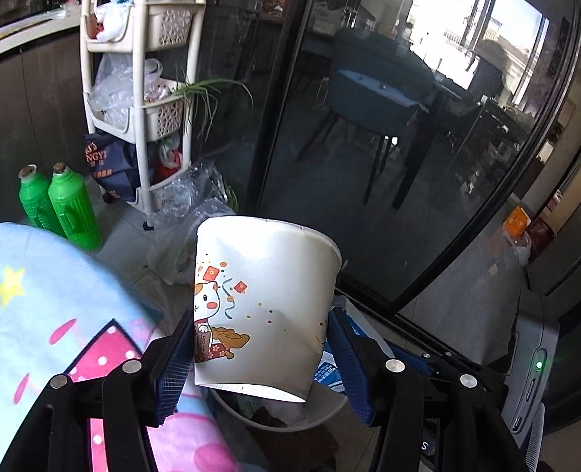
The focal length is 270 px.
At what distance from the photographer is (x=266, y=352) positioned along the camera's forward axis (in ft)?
0.31

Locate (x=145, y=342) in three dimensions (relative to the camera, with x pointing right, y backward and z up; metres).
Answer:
(-0.104, -0.160, -0.077)

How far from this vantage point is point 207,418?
14.1 cm

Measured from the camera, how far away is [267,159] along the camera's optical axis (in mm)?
815

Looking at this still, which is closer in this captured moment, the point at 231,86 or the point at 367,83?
the point at 367,83

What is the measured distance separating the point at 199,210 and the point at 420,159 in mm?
606

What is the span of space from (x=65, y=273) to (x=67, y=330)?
0.06m

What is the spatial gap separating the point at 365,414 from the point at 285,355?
0.04 meters

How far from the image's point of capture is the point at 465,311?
3.664 feet

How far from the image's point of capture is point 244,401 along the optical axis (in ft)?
0.92

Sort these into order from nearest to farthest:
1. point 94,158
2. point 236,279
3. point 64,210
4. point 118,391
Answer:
point 118,391
point 236,279
point 64,210
point 94,158

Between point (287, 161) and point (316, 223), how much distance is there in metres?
0.23

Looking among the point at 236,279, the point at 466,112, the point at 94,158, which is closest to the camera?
the point at 236,279

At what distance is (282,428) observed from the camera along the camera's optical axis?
0.723 ft

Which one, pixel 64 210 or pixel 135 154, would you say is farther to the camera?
pixel 135 154

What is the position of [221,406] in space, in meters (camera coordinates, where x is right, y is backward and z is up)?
(-0.066, -0.221, -0.172)

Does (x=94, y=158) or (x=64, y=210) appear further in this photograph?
(x=94, y=158)

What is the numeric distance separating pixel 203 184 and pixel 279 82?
394 millimetres

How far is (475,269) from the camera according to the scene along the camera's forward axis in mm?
1392

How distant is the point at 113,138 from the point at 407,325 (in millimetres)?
1246

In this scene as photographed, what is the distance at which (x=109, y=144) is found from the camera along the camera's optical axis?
677 mm

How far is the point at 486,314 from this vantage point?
1.15m

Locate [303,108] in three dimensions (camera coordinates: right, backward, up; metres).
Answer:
(0.042, -0.674, 0.352)
